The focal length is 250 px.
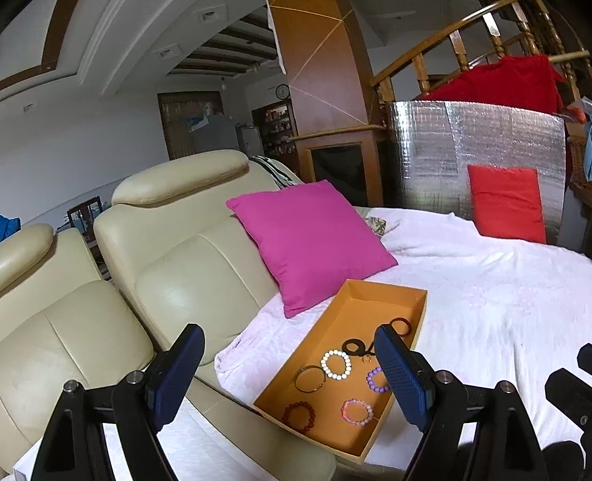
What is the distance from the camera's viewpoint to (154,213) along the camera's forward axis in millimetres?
618

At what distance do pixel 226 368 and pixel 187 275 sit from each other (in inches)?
9.46

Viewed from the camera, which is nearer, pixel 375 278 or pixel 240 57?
pixel 375 278

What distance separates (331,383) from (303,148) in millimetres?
1094

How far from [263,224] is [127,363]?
51.8 cm

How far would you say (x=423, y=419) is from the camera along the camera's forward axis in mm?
57

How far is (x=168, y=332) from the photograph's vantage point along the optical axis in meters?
0.50

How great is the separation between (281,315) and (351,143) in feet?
2.77

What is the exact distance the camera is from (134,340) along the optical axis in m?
0.50

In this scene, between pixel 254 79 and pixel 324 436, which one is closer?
pixel 324 436

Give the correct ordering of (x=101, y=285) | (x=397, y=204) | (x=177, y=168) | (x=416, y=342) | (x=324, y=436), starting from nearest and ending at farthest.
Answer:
(x=324, y=436), (x=416, y=342), (x=101, y=285), (x=177, y=168), (x=397, y=204)

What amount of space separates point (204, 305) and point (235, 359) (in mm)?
148

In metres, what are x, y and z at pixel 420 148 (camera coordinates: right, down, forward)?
(0.633, -0.480, 1.081)

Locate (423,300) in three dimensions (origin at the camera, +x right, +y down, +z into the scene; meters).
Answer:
(0.273, 0.122, 0.463)

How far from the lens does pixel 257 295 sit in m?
0.62

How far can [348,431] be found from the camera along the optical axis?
0.29 m

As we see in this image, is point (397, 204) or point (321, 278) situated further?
point (397, 204)

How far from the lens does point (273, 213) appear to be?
660mm

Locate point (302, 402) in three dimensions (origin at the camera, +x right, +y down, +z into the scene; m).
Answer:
(0.013, 0.279, 0.361)

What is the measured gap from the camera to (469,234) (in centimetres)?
73.7

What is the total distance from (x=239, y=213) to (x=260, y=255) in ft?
0.44

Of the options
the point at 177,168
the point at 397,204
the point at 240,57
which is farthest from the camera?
the point at 240,57

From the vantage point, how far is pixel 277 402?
372 mm
